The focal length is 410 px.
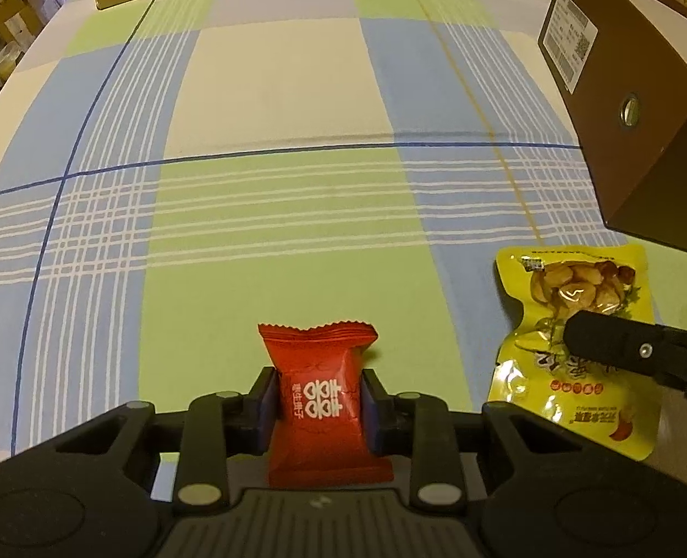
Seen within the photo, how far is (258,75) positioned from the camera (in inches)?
10.79

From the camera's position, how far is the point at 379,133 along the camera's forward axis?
250 mm

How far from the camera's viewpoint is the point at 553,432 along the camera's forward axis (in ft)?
0.26

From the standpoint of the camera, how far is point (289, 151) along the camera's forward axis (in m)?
0.24

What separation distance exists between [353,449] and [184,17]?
400 mm

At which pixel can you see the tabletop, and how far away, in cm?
(277, 93), 26.4 cm

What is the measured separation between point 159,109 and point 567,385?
0.30 metres

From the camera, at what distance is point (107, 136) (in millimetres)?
239

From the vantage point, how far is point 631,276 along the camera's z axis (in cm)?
15.5

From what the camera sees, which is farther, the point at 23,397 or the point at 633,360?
the point at 23,397

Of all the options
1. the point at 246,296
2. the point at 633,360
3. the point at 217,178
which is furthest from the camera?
the point at 217,178

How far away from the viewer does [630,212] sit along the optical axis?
0.21 m

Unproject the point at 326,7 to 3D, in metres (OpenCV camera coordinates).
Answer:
(-0.013, -0.261, 0.334)

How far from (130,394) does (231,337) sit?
55mm

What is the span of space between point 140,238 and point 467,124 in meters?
0.22

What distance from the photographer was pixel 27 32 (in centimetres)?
58.4

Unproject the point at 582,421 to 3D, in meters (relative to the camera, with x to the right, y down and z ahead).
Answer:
(0.103, 0.060, 0.146)

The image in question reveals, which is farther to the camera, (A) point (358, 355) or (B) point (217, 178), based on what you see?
(B) point (217, 178)
